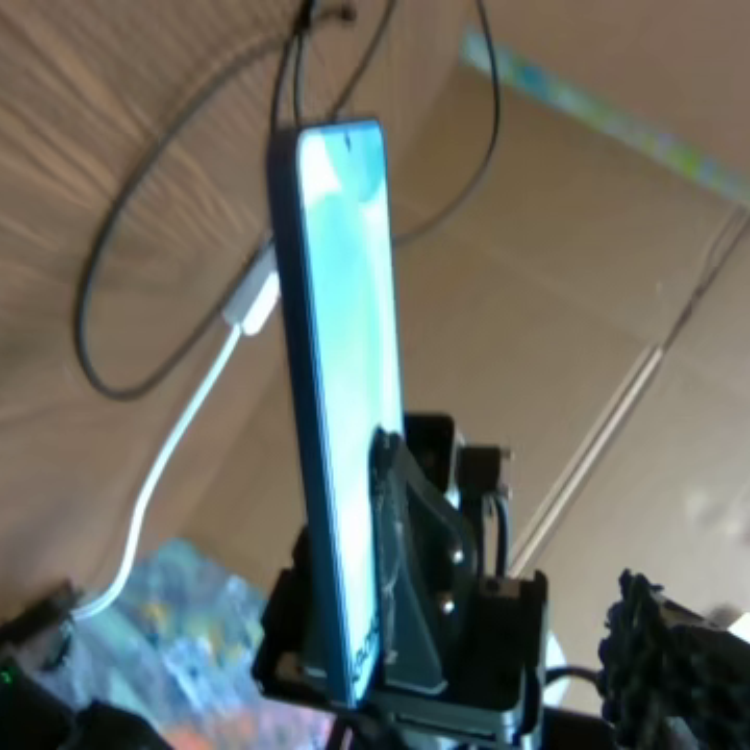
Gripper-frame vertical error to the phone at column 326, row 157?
Move 4.8 centimetres up.
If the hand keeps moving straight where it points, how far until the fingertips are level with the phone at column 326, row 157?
Around 9.6 centimetres to go.
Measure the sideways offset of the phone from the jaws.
It comes to 0.8 centimetres to the right.
